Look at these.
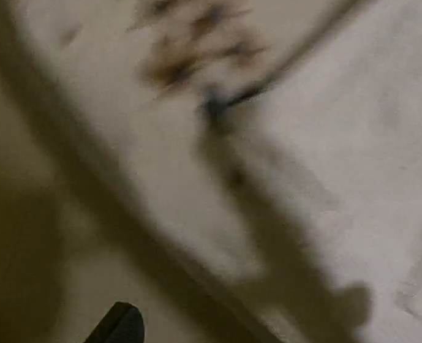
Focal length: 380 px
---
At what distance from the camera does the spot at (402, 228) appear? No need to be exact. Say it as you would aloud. Fourteen centimetres
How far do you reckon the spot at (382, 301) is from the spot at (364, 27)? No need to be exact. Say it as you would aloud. Twelve centimetres
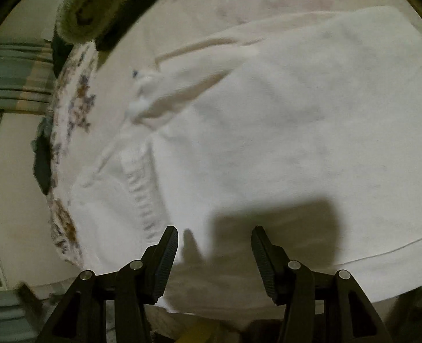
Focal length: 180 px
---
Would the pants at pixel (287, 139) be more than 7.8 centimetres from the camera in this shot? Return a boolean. True
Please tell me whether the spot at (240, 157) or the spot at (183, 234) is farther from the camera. The spot at (183, 234)
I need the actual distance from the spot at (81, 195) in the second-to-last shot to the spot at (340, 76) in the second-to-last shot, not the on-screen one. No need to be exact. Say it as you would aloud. Twenty-two centimetres
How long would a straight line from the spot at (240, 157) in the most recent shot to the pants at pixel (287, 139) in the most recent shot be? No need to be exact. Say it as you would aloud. Three centimetres
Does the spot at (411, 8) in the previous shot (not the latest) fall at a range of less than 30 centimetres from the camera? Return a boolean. True
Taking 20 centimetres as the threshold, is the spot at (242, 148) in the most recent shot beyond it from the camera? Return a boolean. False
